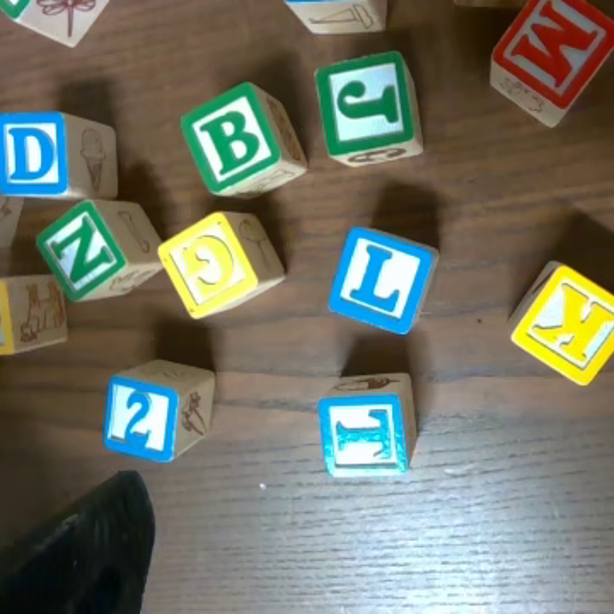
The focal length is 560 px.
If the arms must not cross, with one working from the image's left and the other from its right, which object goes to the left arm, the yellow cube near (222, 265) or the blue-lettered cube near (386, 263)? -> the yellow cube
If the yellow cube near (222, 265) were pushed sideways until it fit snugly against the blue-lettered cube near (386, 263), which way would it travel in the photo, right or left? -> right
